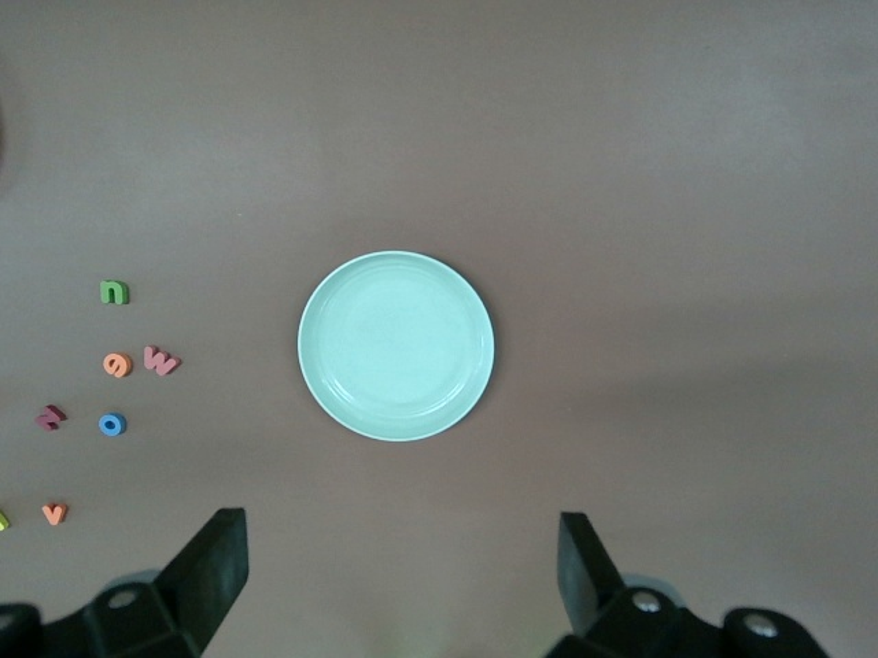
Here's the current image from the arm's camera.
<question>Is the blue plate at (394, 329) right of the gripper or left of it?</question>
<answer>Left.</answer>
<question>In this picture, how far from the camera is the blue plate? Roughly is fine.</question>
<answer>555 mm.</answer>
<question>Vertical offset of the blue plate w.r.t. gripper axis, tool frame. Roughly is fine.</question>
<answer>Up: 16 mm.</answer>
